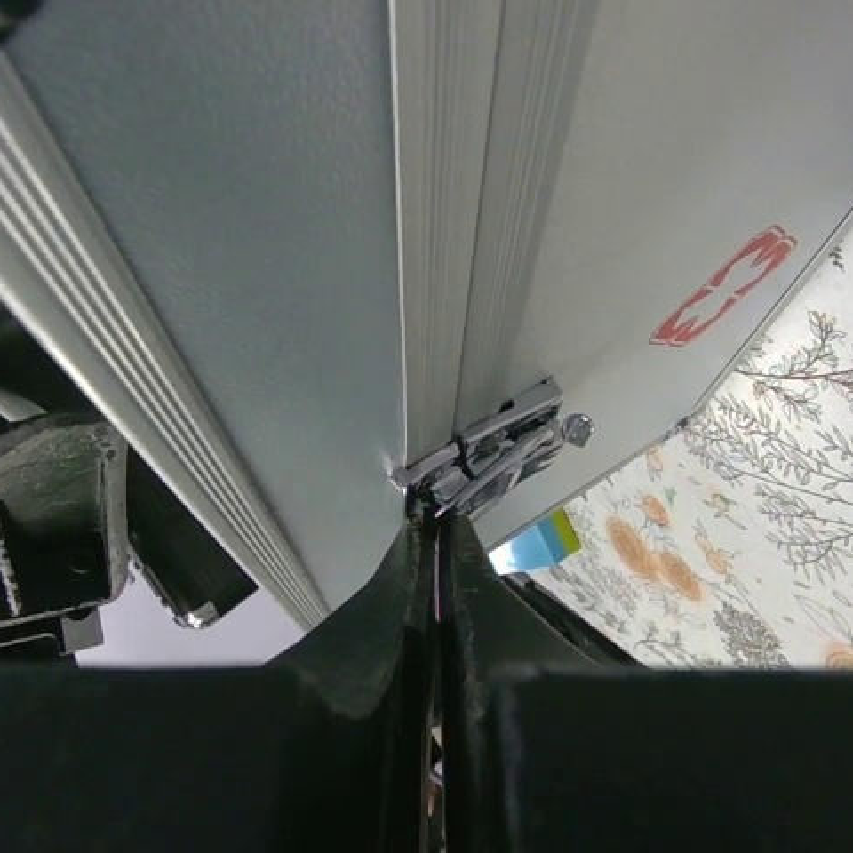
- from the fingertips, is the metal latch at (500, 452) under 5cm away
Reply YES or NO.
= YES.
